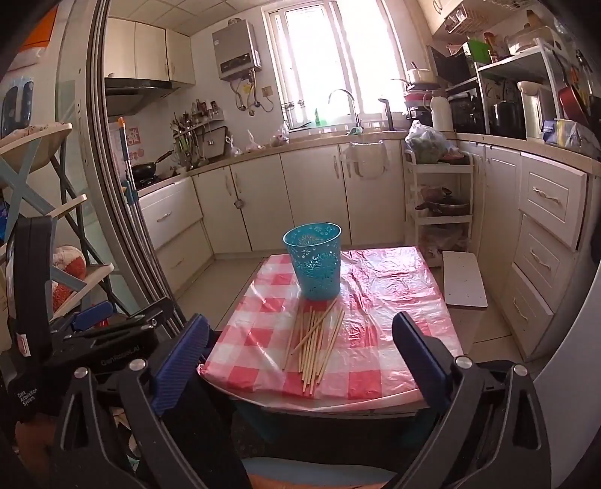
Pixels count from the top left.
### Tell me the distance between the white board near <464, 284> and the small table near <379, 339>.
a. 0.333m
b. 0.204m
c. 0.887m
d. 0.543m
d. 0.543m

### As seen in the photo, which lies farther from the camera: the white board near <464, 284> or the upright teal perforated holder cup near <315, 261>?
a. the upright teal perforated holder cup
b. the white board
b. the white board

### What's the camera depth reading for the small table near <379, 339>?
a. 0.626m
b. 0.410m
b. 0.410m

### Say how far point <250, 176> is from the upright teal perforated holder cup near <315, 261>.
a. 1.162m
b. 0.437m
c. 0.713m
a. 1.162m

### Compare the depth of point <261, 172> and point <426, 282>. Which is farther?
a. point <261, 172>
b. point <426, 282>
a. point <261, 172>

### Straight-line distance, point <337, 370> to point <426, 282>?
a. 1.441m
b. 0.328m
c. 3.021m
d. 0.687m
b. 0.328m

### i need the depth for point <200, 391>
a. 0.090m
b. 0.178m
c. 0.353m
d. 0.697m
c. 0.353m

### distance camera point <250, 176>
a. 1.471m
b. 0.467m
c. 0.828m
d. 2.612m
a. 1.471m

